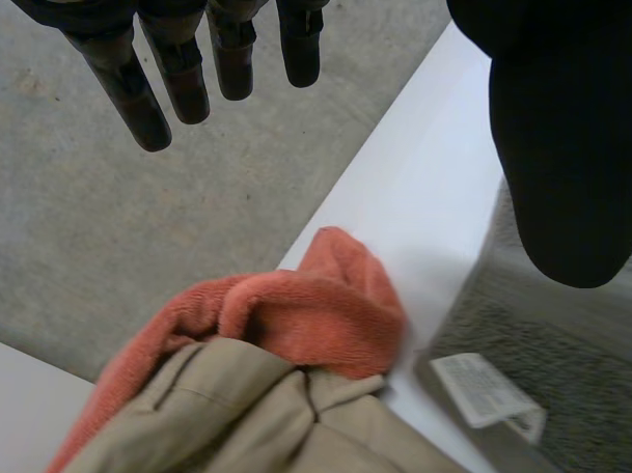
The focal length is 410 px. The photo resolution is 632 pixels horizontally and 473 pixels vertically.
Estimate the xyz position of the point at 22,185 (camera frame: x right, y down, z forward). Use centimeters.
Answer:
(-38.8, -6.8, 53.2)

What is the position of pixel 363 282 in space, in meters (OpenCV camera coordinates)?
(0.041, 0.040, 0.352)

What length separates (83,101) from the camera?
0.533 m

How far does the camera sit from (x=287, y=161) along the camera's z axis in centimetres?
62.3

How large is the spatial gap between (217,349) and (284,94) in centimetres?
45.3

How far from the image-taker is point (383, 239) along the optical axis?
0.406m

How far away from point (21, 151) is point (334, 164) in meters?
0.429

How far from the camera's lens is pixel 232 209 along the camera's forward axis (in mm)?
614

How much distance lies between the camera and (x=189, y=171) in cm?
58.7

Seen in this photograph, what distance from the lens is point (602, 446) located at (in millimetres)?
164

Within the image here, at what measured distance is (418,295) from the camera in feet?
1.015

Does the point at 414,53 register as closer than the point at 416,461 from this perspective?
No

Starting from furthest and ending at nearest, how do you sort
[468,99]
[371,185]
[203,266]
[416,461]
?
[203,266], [371,185], [468,99], [416,461]

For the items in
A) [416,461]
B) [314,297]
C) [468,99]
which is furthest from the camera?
[468,99]

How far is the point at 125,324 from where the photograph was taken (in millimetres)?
604

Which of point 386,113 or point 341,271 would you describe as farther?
point 386,113

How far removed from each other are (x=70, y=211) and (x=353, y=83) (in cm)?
44.8

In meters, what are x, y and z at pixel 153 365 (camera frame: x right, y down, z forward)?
(-0.098, 0.078, 0.243)

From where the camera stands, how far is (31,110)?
51.9cm

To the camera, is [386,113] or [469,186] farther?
[386,113]

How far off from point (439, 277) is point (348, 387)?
107 mm

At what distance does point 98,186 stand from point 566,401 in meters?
0.576

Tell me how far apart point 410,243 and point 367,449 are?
193 millimetres
